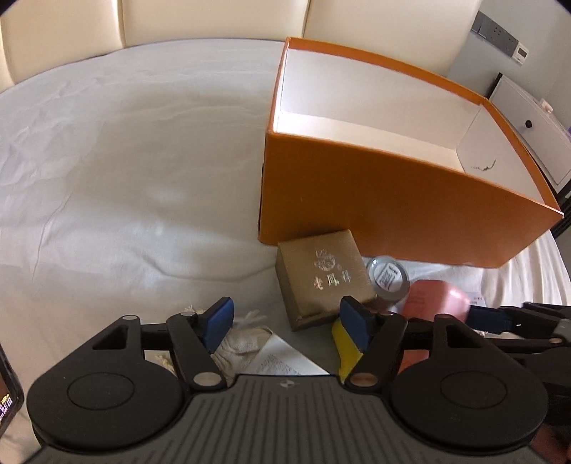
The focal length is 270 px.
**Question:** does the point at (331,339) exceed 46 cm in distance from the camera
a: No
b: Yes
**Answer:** a

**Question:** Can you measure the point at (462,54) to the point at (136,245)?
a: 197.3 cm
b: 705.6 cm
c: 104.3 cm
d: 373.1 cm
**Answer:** c

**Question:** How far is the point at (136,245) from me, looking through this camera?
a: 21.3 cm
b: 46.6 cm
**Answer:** a

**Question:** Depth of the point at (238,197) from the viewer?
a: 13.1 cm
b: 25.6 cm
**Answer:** b

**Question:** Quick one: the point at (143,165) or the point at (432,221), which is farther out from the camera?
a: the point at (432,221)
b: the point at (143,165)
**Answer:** b

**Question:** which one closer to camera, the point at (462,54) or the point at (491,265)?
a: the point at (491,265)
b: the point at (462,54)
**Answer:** a

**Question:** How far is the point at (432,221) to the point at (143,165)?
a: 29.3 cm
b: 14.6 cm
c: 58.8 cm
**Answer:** a

